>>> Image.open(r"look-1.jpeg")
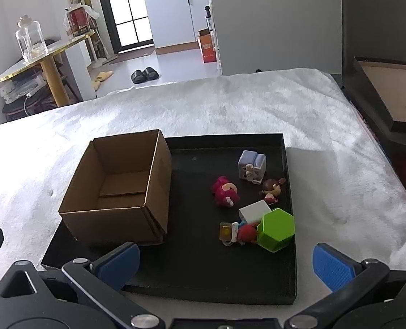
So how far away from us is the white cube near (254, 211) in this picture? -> approx. 17 inches
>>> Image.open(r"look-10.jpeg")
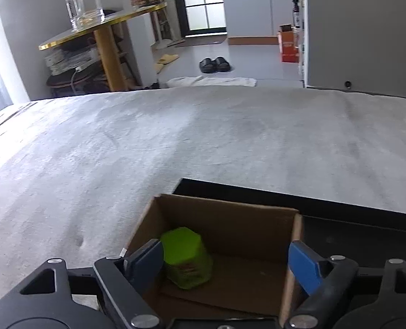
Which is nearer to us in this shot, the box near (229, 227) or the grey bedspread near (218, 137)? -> the box
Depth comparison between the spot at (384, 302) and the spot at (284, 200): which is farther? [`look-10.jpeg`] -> the spot at (284, 200)
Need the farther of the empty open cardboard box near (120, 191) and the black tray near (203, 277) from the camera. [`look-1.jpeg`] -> the empty open cardboard box
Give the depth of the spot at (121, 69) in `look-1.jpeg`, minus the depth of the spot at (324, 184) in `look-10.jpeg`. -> 95 inches
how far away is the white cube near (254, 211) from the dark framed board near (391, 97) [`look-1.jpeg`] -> approx. 22 inches
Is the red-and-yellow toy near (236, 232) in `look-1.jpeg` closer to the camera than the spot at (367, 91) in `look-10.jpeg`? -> yes
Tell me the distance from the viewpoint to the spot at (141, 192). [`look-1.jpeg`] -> approx. 20 inches
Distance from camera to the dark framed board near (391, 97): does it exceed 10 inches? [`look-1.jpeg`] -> yes
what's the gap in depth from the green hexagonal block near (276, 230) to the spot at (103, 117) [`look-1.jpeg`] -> approx. 20 inches
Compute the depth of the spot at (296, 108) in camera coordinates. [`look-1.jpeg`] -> approx. 27 inches
